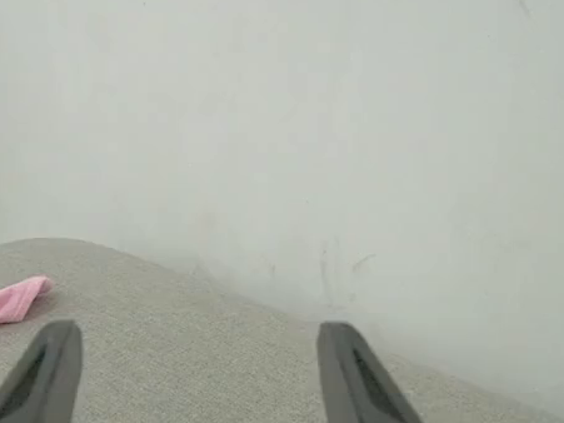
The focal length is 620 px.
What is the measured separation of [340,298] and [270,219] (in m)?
0.103

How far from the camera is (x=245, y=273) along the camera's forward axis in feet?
2.178

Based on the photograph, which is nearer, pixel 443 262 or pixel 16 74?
pixel 443 262

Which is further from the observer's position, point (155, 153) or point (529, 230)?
point (155, 153)

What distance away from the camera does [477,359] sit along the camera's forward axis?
553mm

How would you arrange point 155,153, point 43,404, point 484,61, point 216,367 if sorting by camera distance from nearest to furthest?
point 43,404 → point 216,367 → point 484,61 → point 155,153

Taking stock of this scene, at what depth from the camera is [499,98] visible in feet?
1.552

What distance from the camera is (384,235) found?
22.02 inches

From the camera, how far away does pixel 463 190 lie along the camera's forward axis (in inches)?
20.06

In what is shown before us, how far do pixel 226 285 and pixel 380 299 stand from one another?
0.180 meters

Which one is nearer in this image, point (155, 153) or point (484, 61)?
point (484, 61)

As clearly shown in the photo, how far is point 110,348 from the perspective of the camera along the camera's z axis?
393 mm

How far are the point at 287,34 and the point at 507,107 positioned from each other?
188 mm

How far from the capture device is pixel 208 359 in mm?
394

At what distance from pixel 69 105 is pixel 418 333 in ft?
1.540

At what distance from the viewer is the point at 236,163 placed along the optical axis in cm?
62.1

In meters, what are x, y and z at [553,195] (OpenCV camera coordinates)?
(0.194, -0.010, 0.476)

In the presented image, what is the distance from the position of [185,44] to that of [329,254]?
245 mm

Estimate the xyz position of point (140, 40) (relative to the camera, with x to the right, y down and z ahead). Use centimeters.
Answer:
(-14.6, -17.4, 63.2)

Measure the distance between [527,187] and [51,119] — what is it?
545mm

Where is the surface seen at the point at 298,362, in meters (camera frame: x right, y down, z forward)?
(0.010, 0.101, 0.411)

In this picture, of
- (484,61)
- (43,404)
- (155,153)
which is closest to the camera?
(43,404)

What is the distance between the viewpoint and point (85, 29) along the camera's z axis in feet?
2.189
